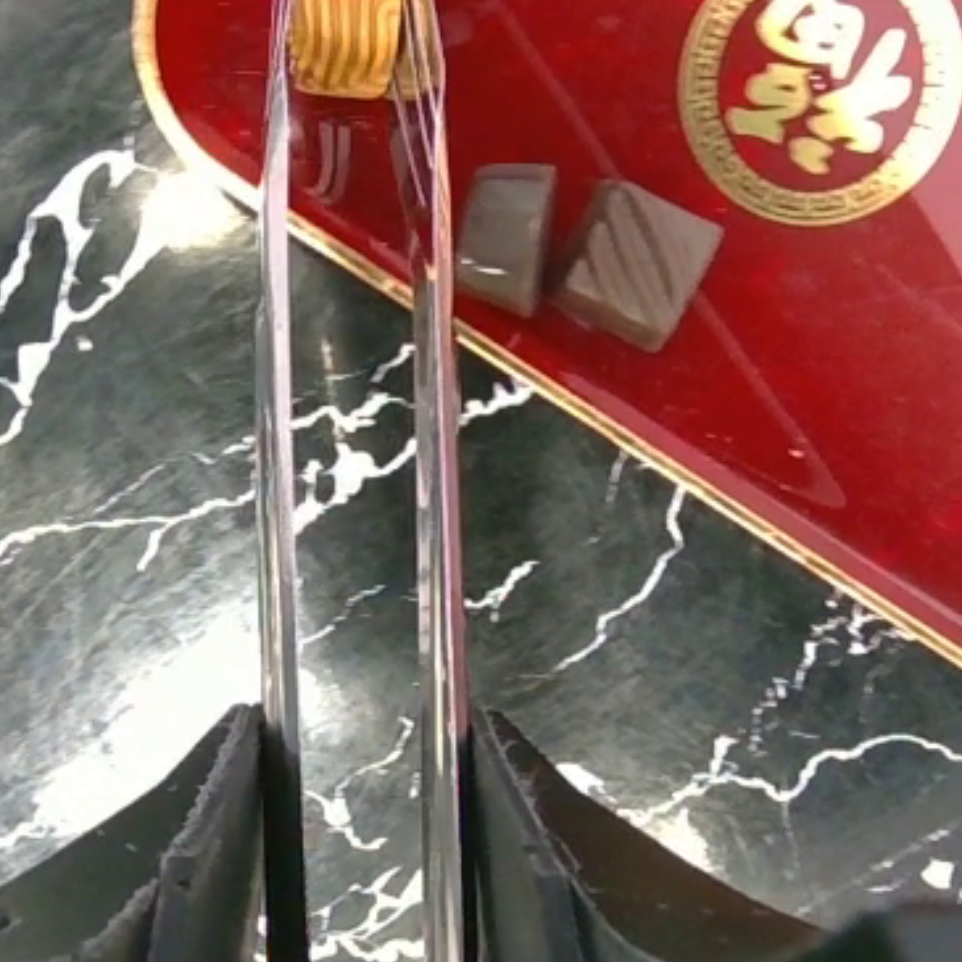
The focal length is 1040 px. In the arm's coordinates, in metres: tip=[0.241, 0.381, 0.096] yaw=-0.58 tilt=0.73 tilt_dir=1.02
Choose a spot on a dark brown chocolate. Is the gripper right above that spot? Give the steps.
Dark brown chocolate: pixel (636, 267)
Spot straight below the gripper: (380, 631)
Gap right in the image ~ 0.051 m
Gap up in the image ~ 0.074 m
Image right, in the arm's axes = (cos(yaw), sin(yaw)) = (cos(-0.58), sin(-0.58)) = (0.836, -0.548)
Image up, in the arm's axes = (-sin(yaw), cos(yaw)) = (0.548, 0.836)
Move = gap right * image right + gap up * image up = 0.051 * (0.836, -0.548) + 0.074 * (0.548, 0.836) = (0.083, 0.034) m
Goal = tip + move = (0.241, 0.381) + (0.083, 0.034) = (0.324, 0.415) m
Length of the move = sqrt(0.083**2 + 0.034**2) = 0.090 m
Lined up (within 0.02 m)? 0.090 >= 0.02, so no
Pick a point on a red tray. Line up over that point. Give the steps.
Red tray: pixel (894, 401)
Spot straight below the gripper: (380, 631)
Gap right in the image ~ 0.109 m
Gap up in the image ~ 0.049 m
Image right, in the arm's axes = (cos(yaw), sin(yaw)) = (cos(-0.58), sin(-0.58)) = (0.836, -0.548)
Image up, in the arm's axes = (-sin(yaw), cos(yaw)) = (0.548, 0.836)
Move = gap right * image right + gap up * image up = 0.109 * (0.836, -0.548) + 0.049 * (0.548, 0.836) = (0.118, -0.019) m
Goal = tip + move = (0.241, 0.381) + (0.118, -0.019) = (0.359, 0.362) m
Length of the move = sqrt(0.118**2 + (-0.019)**2) = 0.120 m
Lined up to begin with (within 0.02 m)? 0.120 >= 0.02, so no
